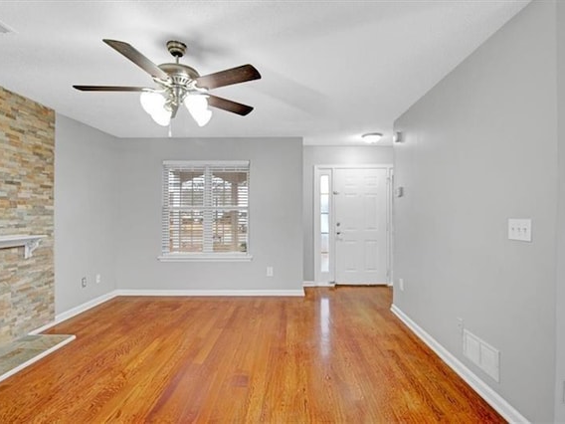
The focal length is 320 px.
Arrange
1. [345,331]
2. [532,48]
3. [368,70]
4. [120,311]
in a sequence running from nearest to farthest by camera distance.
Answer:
1. [532,48]
2. [368,70]
3. [345,331]
4. [120,311]

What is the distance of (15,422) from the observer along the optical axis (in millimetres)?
1894

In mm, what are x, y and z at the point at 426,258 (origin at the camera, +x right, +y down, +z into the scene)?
(1371, 442, 3047)

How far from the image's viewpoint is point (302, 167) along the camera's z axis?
501cm

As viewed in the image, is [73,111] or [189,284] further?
[189,284]

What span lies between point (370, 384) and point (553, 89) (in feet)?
6.90

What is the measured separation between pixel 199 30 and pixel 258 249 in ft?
10.7

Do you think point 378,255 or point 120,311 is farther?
point 378,255

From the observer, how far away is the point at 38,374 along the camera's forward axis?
8.00ft

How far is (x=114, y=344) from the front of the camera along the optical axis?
298 centimetres

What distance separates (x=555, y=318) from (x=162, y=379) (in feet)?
8.11

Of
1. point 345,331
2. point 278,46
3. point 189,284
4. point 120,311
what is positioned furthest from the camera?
point 189,284

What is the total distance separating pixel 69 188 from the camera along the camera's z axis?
3806mm

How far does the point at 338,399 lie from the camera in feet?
6.96

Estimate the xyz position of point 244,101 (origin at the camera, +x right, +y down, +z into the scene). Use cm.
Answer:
(-39, -113, 324)

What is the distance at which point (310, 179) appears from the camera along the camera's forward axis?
545cm

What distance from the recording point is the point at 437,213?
2.83 m

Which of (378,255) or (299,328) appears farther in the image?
(378,255)

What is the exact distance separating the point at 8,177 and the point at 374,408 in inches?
145

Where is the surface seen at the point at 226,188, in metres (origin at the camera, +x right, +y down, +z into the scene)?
(-0.85, -0.35, 4.81)

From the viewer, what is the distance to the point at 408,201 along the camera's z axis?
352 centimetres

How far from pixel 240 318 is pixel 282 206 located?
5.76 feet

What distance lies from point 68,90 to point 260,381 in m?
3.07
